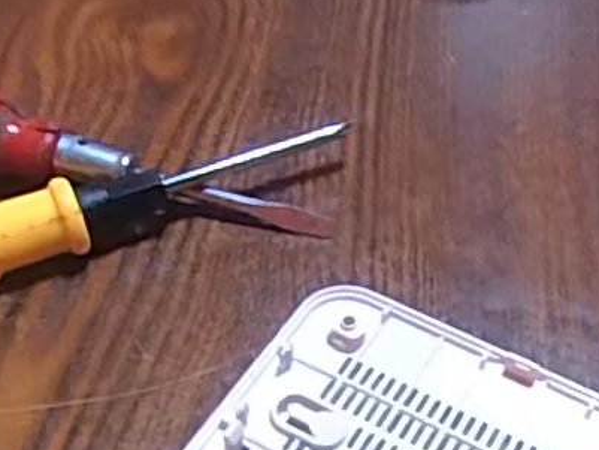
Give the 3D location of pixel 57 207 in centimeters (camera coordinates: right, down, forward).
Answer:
(-6.1, -0.4, 23.6)

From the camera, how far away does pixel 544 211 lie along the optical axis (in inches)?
10.29

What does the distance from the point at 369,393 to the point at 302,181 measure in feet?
0.259

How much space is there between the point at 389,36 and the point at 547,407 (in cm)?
15.9

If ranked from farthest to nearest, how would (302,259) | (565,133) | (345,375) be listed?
(565,133), (302,259), (345,375)

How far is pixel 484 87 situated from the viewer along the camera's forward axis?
11.83 inches

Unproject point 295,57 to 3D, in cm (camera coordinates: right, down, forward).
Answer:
(-0.1, -5.6, 30.8)

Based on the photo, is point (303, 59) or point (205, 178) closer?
point (205, 178)

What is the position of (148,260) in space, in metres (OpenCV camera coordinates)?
(-0.040, 0.010, 0.249)

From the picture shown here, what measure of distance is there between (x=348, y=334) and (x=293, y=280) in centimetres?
2.8

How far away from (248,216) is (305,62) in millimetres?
74

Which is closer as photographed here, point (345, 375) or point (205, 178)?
point (345, 375)

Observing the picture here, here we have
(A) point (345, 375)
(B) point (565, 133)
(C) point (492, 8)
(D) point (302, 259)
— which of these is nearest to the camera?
(A) point (345, 375)

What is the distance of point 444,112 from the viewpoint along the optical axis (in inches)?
11.49

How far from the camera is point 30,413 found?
0.215 meters

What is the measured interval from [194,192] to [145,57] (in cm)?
7.5

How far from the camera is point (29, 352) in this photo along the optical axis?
8.96 inches

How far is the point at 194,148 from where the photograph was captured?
0.919 ft

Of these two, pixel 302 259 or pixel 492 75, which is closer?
pixel 302 259

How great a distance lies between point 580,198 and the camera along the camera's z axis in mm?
264

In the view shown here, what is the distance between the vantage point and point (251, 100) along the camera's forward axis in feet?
0.967

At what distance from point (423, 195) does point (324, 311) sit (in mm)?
57

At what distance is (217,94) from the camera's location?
0.298 metres
